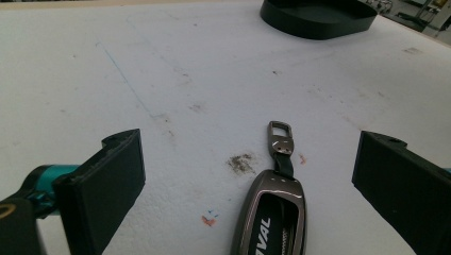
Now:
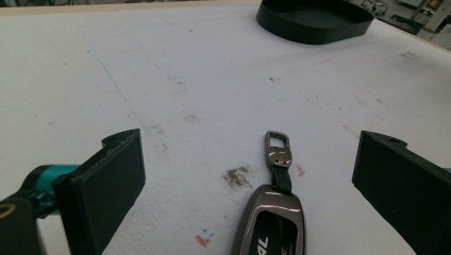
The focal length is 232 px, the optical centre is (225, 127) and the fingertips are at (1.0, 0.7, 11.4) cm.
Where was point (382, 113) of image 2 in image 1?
[383, 105]
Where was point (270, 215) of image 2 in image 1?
[272, 197]
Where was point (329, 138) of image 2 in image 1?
[330, 129]
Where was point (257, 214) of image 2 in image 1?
[260, 196]
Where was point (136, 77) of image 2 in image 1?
[143, 68]
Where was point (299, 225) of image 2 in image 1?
[300, 207]
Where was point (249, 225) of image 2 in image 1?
[252, 207]
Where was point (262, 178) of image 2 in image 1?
[265, 165]
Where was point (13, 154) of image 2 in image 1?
[28, 139]
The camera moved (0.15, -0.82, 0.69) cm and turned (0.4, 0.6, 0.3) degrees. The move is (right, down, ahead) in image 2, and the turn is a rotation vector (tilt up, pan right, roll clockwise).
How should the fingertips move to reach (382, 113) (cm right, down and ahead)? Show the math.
Same point in image 1: (383, 105)
Lens distortion: small
Without the rotation = (383, 105) rotated by (-0.4, -0.6, -0.3) degrees = (379, 106)
Parallax in y = 106 - 113 = -7 px, too small to triangulate
Estimated depth ~ 28.6 cm
Right of the camera ~ 19.5 cm
Down from the camera ~ -1.8 cm
From the fingertips = (right, down, depth) - fingertips = (19.5, -1.8, 28.6) - (1.0, 0.7, 11.4) = (18.5, -2.5, 17.2) cm
Is that point where the fingertips would close? no
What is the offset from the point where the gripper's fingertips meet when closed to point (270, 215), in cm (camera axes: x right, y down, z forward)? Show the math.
Same point in image 1: (272, 197)
Lens distortion: small
Without the rotation = (272, 197) rotated by (-0.4, -0.6, -0.3) degrees = (270, 198)
Parallax in y = 198 - 215 = -17 px
Pixels from centre = 198 - 127 = 71 px
Depth = (focal length * move down - pixels from centre * move ahead) / parallax = (232 * (-0.82) - 71 * 0.69) / (-17) = (-190.24 - 48.99) / (-17) = -239.23 / (-17) = 14.1 cm
Right of the camera = (x - centre x) * depth / focal length = (270 - 225) * 14.1 / 232 = 2.7 cm
Down from the camera = (y - centre y) * depth / focal length = (215 - 127) * 14.1 / 232 = 5.3 cm
From the fingertips = (right, down, depth) - fingertips = (2.7, 5.3, 14.1) - (1.0, 0.7, 11.4) = (1.7, 4.6, 2.7) cm
Is that point where the fingertips would close? no
